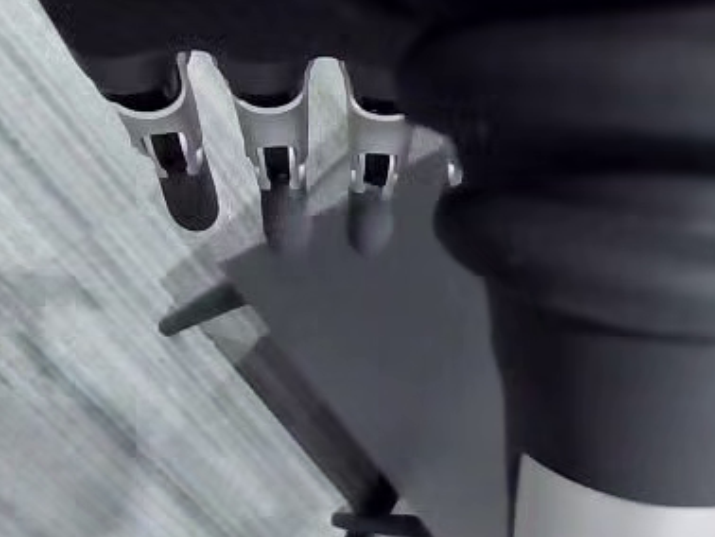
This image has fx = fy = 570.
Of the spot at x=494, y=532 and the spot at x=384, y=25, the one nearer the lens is the spot at x=384, y=25.
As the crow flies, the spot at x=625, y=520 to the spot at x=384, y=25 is 6.1 cm.
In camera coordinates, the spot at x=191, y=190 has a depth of 17.0 cm.
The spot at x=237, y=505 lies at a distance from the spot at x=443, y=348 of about 44.3 cm.
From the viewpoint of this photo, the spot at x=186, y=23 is 9.0 cm away.
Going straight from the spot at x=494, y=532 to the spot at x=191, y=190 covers 56.3 cm.
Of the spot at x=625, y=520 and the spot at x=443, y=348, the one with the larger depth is the spot at x=443, y=348.
